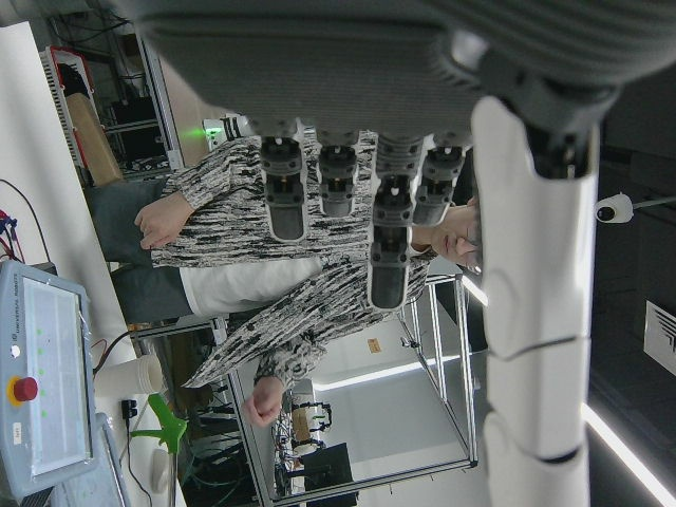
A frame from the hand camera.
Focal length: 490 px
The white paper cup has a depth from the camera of 98.5 cm.
